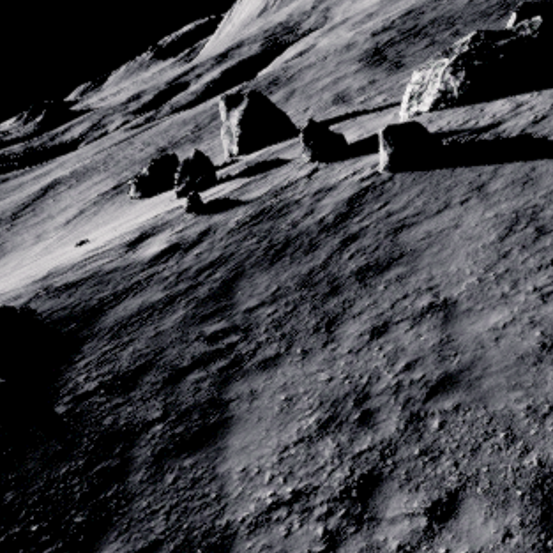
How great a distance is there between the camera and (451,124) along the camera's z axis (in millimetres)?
20522

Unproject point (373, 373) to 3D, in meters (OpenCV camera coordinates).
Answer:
(1.59, 1.65, 9.63)

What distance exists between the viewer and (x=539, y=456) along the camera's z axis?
7.33 m

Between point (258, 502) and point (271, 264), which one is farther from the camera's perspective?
point (271, 264)

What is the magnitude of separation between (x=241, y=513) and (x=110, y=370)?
211 inches

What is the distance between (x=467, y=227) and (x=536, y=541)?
7881 mm

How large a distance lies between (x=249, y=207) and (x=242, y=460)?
11700 mm

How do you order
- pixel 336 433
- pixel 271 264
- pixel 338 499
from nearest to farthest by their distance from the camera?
pixel 338 499
pixel 336 433
pixel 271 264

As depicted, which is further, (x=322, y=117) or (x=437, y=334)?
(x=322, y=117)

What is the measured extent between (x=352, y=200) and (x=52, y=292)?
950 cm

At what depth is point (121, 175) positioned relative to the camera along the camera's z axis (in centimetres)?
6336

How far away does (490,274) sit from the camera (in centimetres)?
1118

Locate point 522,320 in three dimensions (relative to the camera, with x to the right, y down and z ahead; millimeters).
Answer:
(3925, 762, 9733)

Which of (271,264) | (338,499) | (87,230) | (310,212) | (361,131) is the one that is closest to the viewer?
(338,499)

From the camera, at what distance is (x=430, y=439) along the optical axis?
8064 mm

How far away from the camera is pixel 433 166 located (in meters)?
16.8

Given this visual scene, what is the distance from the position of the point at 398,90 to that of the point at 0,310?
3815 cm

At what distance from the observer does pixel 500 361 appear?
903 centimetres

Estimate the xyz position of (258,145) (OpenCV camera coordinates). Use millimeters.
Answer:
(-1546, -9603, 43526)

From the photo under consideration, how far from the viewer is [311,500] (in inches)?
302

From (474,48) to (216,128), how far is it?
4368 cm

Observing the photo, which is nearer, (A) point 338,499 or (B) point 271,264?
(A) point 338,499

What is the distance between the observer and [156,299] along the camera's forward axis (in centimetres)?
1478
